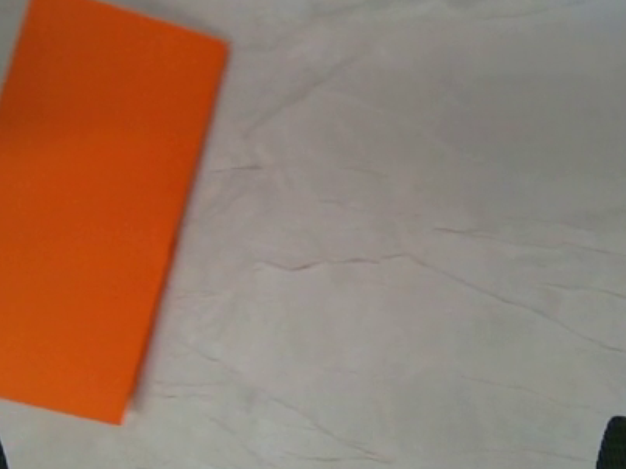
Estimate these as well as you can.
Is point (586, 162) less than 10 cm out from the lens? Return a boolean.
false
How far does the camera sit from point (449, 430), in cm? Leave out the unit.
24.9
Could you tell me how far apart point (243, 454) and point (449, 430) really are, in cm? Leave out the unit.
9.0
